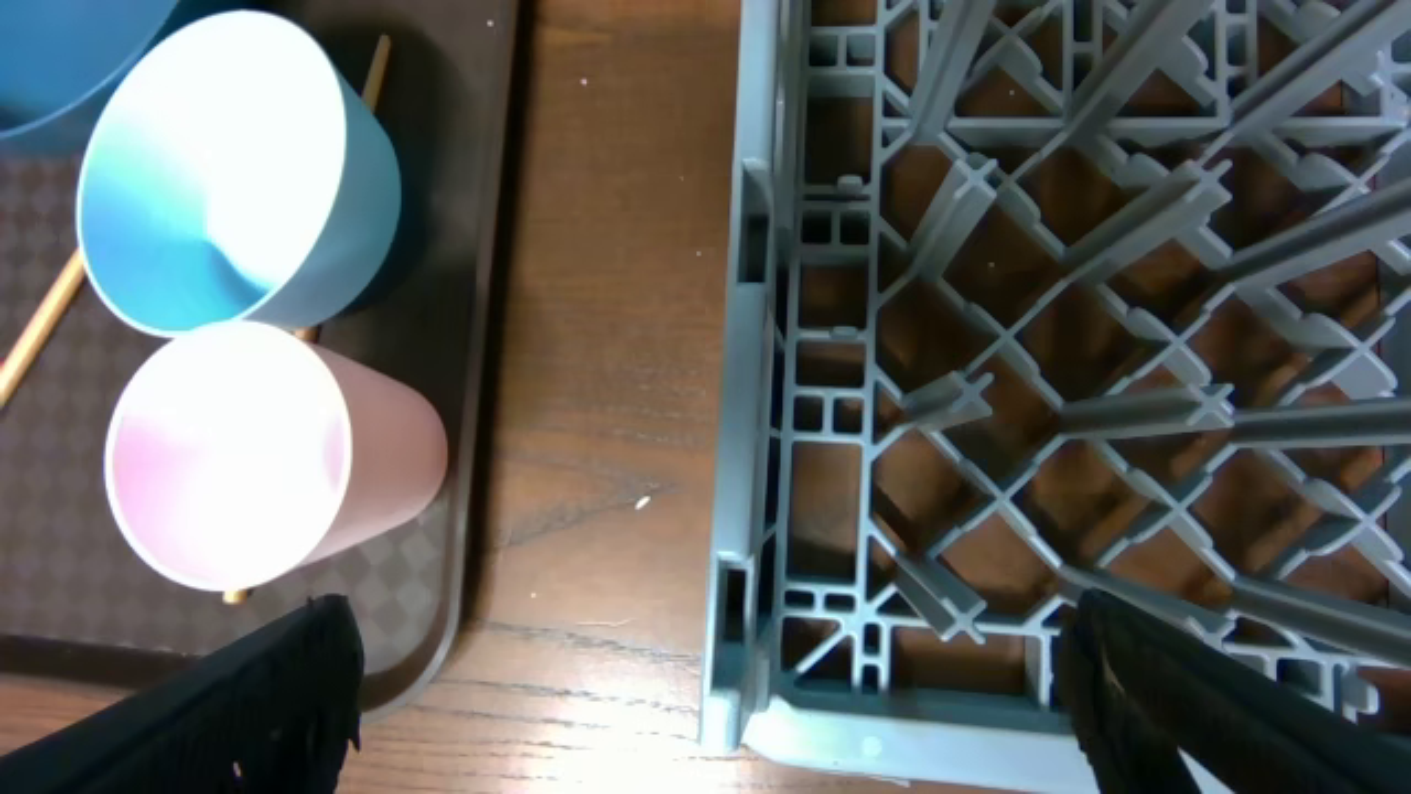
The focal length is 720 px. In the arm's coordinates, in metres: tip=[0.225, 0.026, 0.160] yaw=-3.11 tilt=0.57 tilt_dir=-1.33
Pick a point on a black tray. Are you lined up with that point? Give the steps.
Black tray: at (104, 625)
Going straight down, the gripper lands at: (743, 578)
Error right in the image ≈ -0.271 m
Error up in the image ≈ -0.035 m
Image right, in the arm's axes = (cos(yaw), sin(yaw)) = (cos(-3.11), sin(-3.11)) = (-1.000, -0.032)
Image up, in the arm's axes = (-sin(yaw), cos(yaw)) = (0.032, -1.000)
Move = error right × image right + error up × image up = -0.271 × (-1.000, -0.032) + (-0.035) × (0.032, -1.000) = (0.270, 0.044) m
New position = tip + move = (0.225, 0.026) + (0.270, 0.044) = (0.495, 0.070) m
Length of the move = √(0.270² + 0.044²) = 0.274 m
Lined up (within 0.02 m)? 0.274 ≥ 0.02, so no
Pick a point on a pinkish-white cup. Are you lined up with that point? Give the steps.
Pinkish-white cup: at (276, 451)
Going straight down, the gripper lands at: (743, 578)
Error right in the image ≈ -0.169 m
Error up in the image ≈ 0.034 m
Image right, in the arm's axes = (cos(yaw), sin(yaw)) = (cos(-3.11), sin(-3.11)) = (-1.000, -0.032)
Image up, in the arm's axes = (-sin(yaw), cos(yaw)) = (0.032, -1.000)
Move = error right × image right + error up × image up = -0.169 × (-1.000, -0.032) + 0.034 × (0.032, -1.000) = (0.170, -0.029) m
New position = tip + move = (0.225, 0.026) + (0.170, -0.029) = (0.395, -0.003) m
Length of the move = √(0.170² + (-0.029)²) = 0.172 m
Lined up (within 0.02 m)? 0.172 ≥ 0.02, so no
